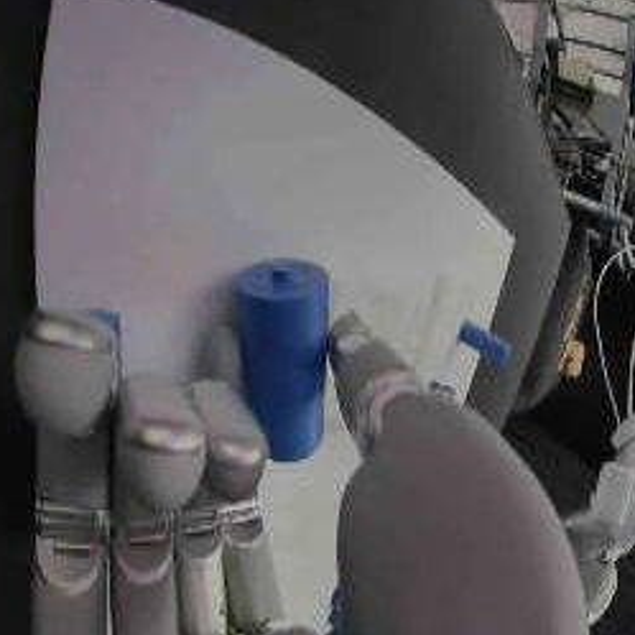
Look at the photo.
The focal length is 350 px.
**Question:** In this picture, how far from the camera is the blue cylinder seen at column 284, row 355?
**Answer:** 119 millimeters

**Question:** Check if the spot at column 320, row 289 is closer to camera than the spot at column 386, row 325. Answer yes or no.
**Answer:** yes

**Question:** Compare the depth of the spot at column 248, row 373 and the spot at column 475, row 85; which is closer to the camera?
**Answer:** the spot at column 248, row 373

**Question:** Work out how far the spot at column 52, row 531 is from the camera's viewpoint.
**Answer:** 58 millimeters

**Question:** Checking: how far is the spot at column 36, row 218 from my camera right now?
**Answer:** 78 millimeters

**Question:** What's the camera depth reading for the spot at column 424, row 248?
**Answer:** 211 millimeters

**Question:** Estimate the distance that separates the blue cylinder seen at column 284, row 355 and the spot at column 475, row 85.
**Answer:** 211 millimeters

**Question:** For the log: distance between the spot at column 320, row 289 and the spot at column 424, row 248?
**Answer:** 116 millimeters

